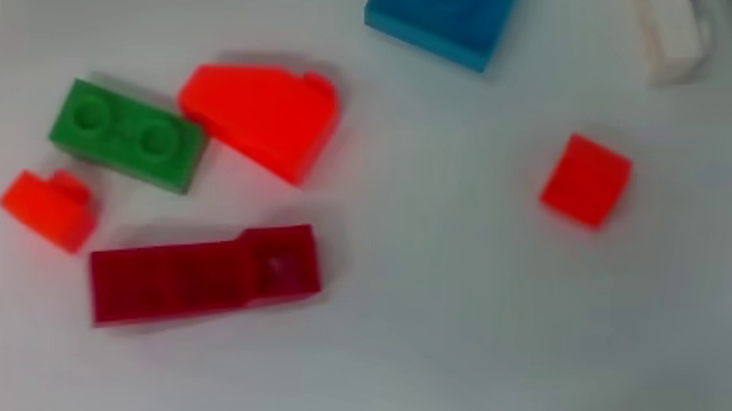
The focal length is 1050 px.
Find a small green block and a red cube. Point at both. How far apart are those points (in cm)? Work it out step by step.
Small green block: at (104, 127), depth ≈ 23.7 cm
Red cube: at (590, 179), depth ≈ 24.2 cm
Gap in the image plane ≈ 11.1 cm
Depth gap = 24.2 - 23.7 = 0.5 cm
Total distance = sqrt(gap in the image plane^2 + depth gap^2) = sqrt(11.1^2 + 0.5^2) = 11.1 cm
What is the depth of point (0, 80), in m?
0.250
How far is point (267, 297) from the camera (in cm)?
23.1
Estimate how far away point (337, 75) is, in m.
0.256
